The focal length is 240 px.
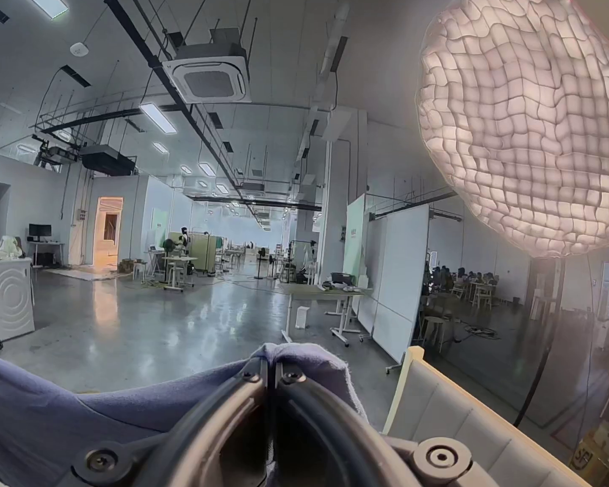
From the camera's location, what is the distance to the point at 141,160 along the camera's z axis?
618.4 centimetres

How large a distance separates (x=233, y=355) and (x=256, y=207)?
5.434 meters

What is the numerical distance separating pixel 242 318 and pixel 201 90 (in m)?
3.546

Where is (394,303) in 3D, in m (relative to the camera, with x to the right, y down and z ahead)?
(1.141, 0.733, 2.862)

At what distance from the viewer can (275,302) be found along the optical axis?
16.490 feet

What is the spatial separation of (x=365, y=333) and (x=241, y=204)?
5278 mm

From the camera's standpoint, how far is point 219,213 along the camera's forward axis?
699.2 centimetres

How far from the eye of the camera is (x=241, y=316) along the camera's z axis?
3848mm

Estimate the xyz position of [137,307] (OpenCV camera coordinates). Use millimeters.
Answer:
(-2768, 1045, 3271)

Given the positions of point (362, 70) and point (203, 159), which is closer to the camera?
point (362, 70)

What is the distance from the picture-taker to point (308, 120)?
17.537 feet

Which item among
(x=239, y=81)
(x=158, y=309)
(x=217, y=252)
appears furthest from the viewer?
(x=217, y=252)

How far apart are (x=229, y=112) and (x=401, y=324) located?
6516 mm

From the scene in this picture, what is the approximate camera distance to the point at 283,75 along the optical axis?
4543 millimetres

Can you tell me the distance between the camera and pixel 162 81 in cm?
277.3

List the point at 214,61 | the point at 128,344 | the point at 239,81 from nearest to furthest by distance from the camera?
the point at 128,344
the point at 214,61
the point at 239,81

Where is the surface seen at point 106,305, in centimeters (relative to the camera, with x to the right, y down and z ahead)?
(-324.0, 99.4, 298.1)

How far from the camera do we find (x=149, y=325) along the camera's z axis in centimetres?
269.2

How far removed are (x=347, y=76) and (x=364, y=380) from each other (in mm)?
5472

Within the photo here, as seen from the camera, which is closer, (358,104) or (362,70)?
(362,70)

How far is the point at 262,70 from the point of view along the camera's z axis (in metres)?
4.382

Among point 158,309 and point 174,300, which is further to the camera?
point 174,300

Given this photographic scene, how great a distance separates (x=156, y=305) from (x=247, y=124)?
5.535 m
